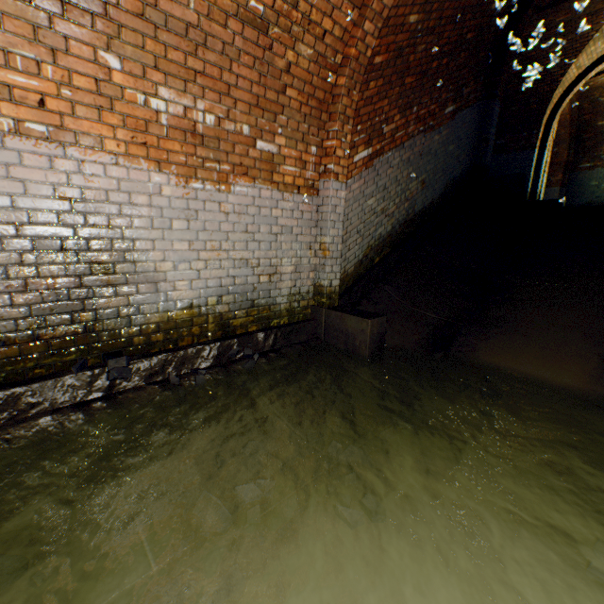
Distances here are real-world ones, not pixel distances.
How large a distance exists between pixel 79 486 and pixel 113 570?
63 centimetres

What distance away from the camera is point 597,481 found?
2.23 metres

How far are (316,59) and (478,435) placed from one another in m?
4.02

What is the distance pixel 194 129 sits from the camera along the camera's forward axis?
2635mm

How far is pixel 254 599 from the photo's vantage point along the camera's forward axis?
1509 millimetres

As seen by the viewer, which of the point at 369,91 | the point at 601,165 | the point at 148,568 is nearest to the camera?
the point at 148,568

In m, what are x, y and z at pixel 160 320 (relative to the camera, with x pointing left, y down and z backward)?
(1.29, 0.17, -2.76)

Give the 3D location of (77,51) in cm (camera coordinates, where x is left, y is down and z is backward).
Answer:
(150, -168, -202)

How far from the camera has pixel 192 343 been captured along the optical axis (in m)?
3.00

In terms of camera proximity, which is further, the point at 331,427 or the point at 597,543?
the point at 331,427

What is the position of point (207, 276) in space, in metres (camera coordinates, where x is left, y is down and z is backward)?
(0.94, -0.26, -2.99)

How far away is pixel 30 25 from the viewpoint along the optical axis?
186 centimetres

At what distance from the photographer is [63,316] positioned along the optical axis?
2277 millimetres

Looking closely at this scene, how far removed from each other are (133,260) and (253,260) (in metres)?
1.18

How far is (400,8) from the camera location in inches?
137

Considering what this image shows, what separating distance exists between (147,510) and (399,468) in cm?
181

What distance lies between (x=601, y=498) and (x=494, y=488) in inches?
28.2

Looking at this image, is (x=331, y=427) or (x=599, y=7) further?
(x=599, y=7)

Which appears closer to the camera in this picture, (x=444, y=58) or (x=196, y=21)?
(x=196, y=21)

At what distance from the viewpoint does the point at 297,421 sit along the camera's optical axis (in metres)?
2.72

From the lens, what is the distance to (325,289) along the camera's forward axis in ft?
12.7

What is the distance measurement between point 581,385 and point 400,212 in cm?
337

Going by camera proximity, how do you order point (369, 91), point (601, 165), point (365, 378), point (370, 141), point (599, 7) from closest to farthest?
point (365, 378), point (369, 91), point (370, 141), point (599, 7), point (601, 165)
